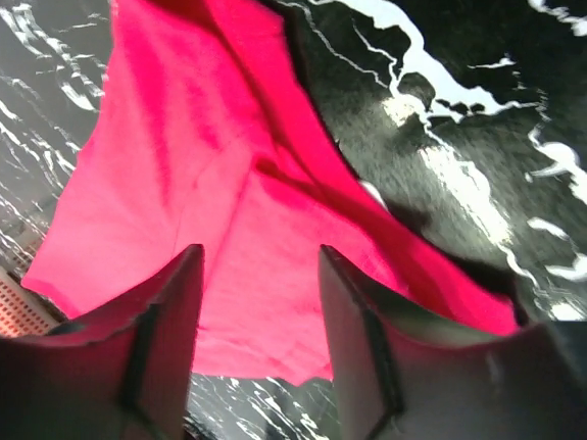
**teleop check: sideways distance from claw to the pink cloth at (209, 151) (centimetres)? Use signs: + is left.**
2.6

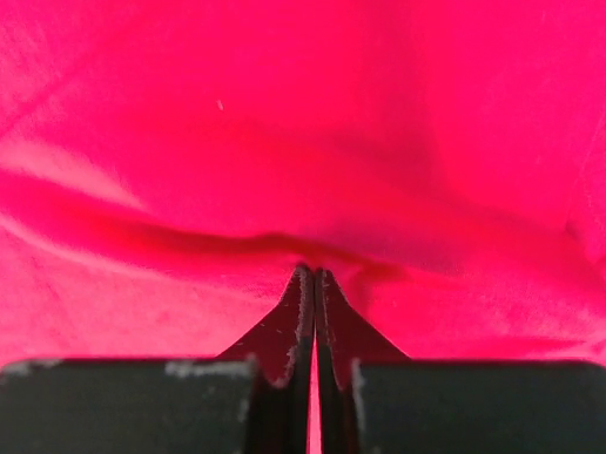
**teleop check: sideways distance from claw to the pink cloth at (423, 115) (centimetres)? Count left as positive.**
-3.3

